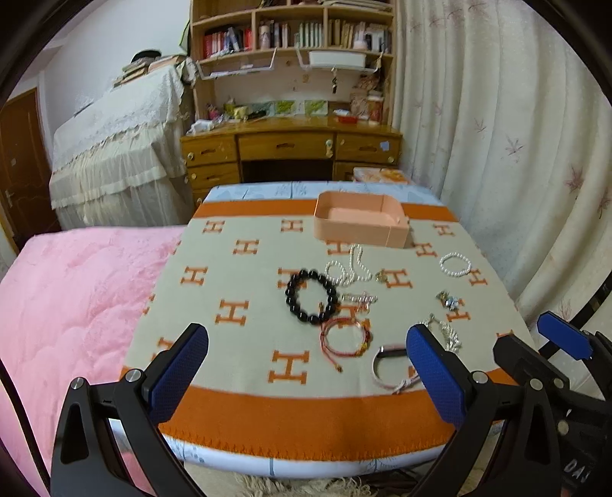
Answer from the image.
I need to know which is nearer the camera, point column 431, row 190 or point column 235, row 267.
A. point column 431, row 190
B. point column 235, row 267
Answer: B. point column 235, row 267
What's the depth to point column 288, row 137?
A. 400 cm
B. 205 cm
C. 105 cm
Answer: C. 105 cm
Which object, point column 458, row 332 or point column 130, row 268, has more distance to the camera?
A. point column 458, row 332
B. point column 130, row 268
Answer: B. point column 130, row 268
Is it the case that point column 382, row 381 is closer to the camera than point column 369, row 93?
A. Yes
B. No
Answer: A. Yes
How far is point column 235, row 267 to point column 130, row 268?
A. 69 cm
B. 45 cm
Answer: B. 45 cm
